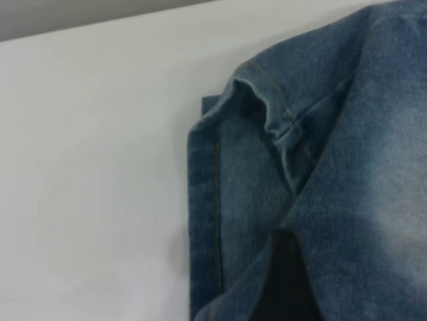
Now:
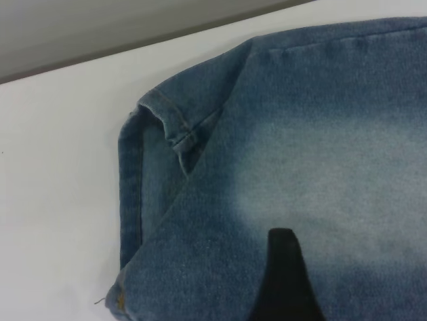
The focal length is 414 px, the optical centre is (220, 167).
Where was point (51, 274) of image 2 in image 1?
[58, 286]
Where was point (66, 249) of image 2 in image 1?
[79, 253]
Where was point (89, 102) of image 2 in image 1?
[120, 68]
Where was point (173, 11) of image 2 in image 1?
out of view
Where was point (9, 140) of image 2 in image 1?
[16, 109]
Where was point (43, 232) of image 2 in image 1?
[51, 229]
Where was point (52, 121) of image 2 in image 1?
[73, 89]
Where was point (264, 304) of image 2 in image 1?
on the gripper
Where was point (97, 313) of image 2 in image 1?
out of view
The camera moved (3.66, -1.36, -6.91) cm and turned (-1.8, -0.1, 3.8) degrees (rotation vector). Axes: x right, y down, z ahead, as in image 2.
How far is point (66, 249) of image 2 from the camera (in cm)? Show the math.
Same point in image 1: (79, 253)
Lens distortion: small
Corrected for the turn = (79, 253) rotated by (1.8, 0.1, -3.8) degrees = (86, 249)
Shift in x = 86 - 66 = 20 px
Pixels from centre = 86 - 220 = -134 px
Depth = (focal length * move right - pixels from centre * move ahead) / shift = (414 * 3.66 - (-134) * (-6.91)) / 20 = (1515.24 - 925.94) / 20 = 589.3 / 20 = 29.5 cm
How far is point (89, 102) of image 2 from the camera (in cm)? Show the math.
Same point in image 1: (120, 68)
Lens distortion: small
Corrected for the turn = (120, 68) rotated by (1.8, 0.1, -3.8) degrees = (113, 61)
Shift in y = 61 - 102 = -41 px
Pixels from centre = 61 - 167 = -106 px
Depth = (focal length * move down - pixels from centre * move ahead) / shift = (414 * (-1.36) - (-106) * (-6.91)) / (-41) = (-563.04 - 732.46) / (-41) = -1295.5 / (-41) = 31.6 cm
